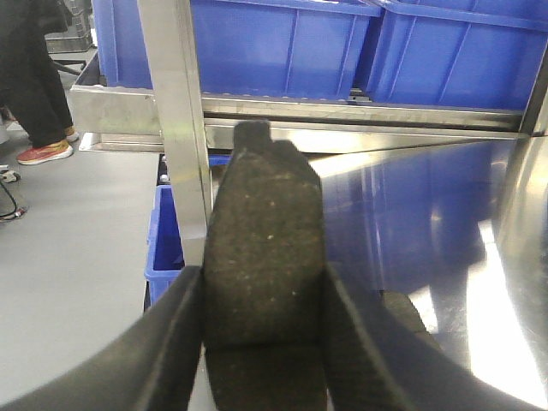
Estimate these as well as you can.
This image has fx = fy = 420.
- Judge whether the spot at x=223, y=73 lies more than 40 centimeters away from the camera.
- yes
- What's the distance to the spot at x=268, y=56 from the camera position? (Unit: cm)
- The spot at x=268, y=56 lies at roughly 73.0 centimeters from the camera.
- Between the spot at x=459, y=136 and the spot at x=61, y=235, which is further from where the shot was taken?
- Between the spot at x=459, y=136 and the spot at x=61, y=235, the one that lies farther from the camera is the spot at x=61, y=235.
- Is distance camera to the spot at x=136, y=109 smaller than 100 centimeters?
- yes
- Can you tell me which is farther away, the spot at x=259, y=87 or the spot at x=373, y=245?
- Of the spot at x=259, y=87 and the spot at x=373, y=245, the one with the larger depth is the spot at x=259, y=87.
- what is distance between the spot at x=61, y=235 and the spot at x=259, y=87
(Unit: cm)
- Going straight from the spot at x=61, y=235 to the spot at x=259, y=87 covers 132.1 centimeters.
